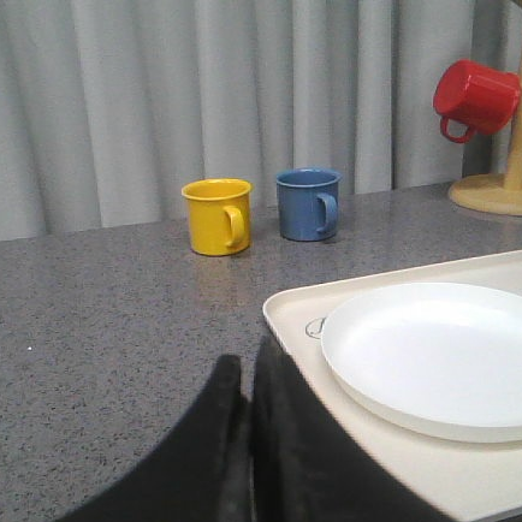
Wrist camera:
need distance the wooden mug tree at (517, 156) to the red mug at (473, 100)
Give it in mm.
120
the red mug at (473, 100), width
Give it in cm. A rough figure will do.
10
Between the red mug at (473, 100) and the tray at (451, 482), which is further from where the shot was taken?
red mug
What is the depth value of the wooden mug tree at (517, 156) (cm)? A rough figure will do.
74
